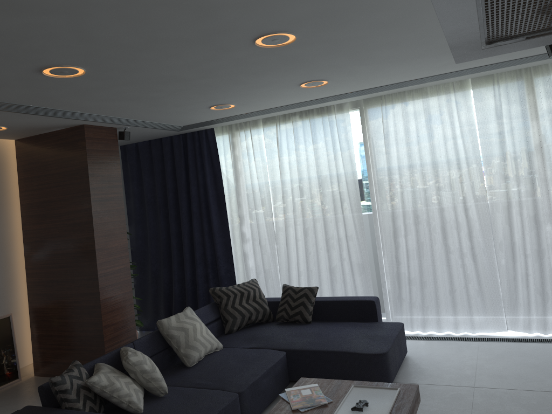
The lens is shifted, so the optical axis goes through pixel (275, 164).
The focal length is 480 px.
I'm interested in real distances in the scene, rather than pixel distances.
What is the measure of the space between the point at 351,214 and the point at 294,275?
3.36 ft

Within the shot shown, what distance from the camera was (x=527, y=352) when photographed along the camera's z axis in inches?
164

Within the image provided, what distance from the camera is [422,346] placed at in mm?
4618

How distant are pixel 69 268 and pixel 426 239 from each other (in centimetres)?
371

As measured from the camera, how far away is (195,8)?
2.27m

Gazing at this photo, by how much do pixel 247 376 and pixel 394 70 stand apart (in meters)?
2.72

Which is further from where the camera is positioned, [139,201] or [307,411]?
[139,201]

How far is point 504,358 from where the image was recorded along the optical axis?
4093mm

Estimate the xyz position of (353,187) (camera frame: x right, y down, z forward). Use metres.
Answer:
(0.88, 0.26, 5.38)

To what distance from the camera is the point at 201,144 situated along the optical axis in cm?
612

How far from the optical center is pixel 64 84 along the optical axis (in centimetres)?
331

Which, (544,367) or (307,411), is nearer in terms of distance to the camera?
(307,411)

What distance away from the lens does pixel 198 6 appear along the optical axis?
2255 mm

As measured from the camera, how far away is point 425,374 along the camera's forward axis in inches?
156

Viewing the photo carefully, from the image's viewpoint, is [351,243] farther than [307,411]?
Yes

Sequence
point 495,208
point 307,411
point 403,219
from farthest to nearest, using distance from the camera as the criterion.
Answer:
point 403,219
point 495,208
point 307,411

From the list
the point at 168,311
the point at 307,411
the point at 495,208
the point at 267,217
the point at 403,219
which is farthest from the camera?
the point at 168,311

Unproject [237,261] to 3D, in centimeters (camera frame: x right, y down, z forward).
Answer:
(-48, 122, 599)

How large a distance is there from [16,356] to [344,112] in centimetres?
439

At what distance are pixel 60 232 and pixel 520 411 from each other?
435 centimetres

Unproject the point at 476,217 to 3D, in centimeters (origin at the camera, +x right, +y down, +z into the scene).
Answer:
(202, 53, 478)

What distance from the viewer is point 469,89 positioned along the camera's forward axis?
4840 millimetres

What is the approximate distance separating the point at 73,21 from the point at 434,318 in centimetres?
440
